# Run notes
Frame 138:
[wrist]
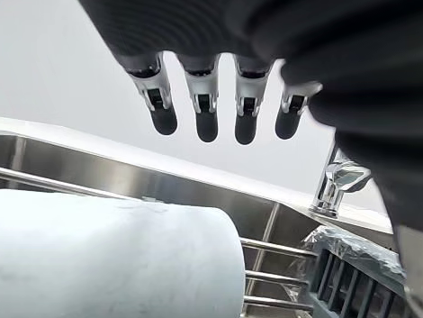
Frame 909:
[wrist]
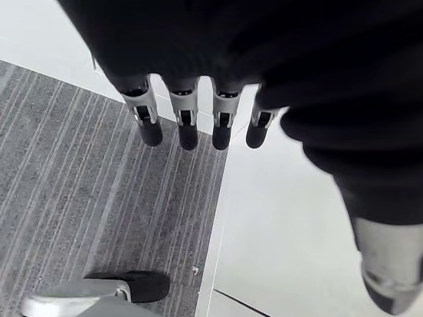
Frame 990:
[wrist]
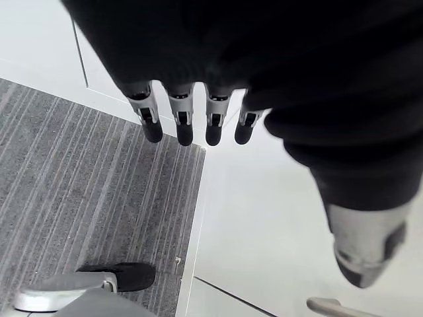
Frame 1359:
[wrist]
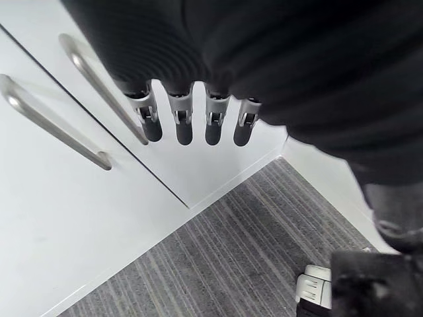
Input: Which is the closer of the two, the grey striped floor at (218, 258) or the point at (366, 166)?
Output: It's the point at (366, 166).
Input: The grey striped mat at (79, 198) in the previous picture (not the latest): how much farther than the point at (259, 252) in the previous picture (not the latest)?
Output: 20 centimetres, approximately.
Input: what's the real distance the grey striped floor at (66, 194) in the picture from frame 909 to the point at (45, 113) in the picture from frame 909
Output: About 22 centimetres.
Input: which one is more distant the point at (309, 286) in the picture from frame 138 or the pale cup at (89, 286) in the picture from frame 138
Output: It's the point at (309, 286) in the picture from frame 138.
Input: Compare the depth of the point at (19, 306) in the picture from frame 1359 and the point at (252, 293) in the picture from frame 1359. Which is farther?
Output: The point at (252, 293) in the picture from frame 1359 is deeper.
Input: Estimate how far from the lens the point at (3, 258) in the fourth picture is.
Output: Roughly 32 centimetres from the viewpoint.
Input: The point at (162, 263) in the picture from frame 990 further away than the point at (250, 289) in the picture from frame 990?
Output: Yes.
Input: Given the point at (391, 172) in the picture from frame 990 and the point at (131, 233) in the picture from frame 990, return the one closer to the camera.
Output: The point at (391, 172) in the picture from frame 990 sits closer.
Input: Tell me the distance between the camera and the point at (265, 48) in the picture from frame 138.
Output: Close to 7 centimetres.
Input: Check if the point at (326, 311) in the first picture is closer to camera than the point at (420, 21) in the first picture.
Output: No.
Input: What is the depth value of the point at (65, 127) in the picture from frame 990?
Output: 60 centimetres.
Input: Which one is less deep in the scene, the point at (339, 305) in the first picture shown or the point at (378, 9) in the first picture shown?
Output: The closer one is the point at (378, 9) in the first picture shown.
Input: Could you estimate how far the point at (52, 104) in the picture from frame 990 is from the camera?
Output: 60 centimetres from the camera.
